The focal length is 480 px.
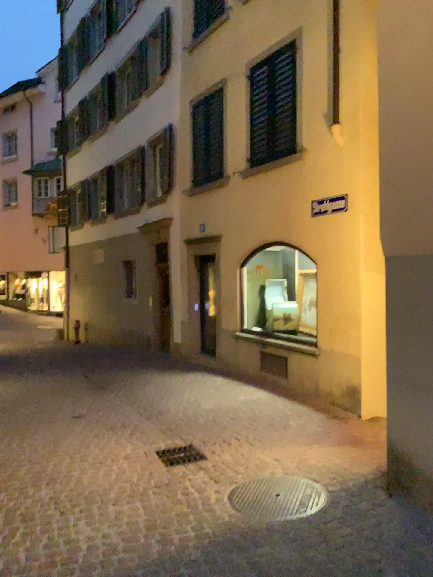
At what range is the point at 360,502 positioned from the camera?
329 cm

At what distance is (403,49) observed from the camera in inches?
121

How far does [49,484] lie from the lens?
12.5 feet

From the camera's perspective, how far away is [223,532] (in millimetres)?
2996

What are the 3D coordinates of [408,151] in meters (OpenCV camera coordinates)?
(1.27, -0.86, 3.15)

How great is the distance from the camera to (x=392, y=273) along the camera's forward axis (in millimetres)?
3336

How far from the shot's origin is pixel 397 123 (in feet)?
10.5

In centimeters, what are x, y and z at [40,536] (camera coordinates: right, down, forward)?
(-109, 158, 296)

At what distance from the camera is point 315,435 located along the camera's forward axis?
4859mm

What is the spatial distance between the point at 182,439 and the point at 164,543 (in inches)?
82.0

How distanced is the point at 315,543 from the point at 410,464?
813mm

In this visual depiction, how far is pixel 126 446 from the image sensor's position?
4.78 metres

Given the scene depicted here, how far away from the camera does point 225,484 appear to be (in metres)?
3.75

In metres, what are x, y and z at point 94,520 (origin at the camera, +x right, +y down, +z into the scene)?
(-0.80, 1.59, 3.17)
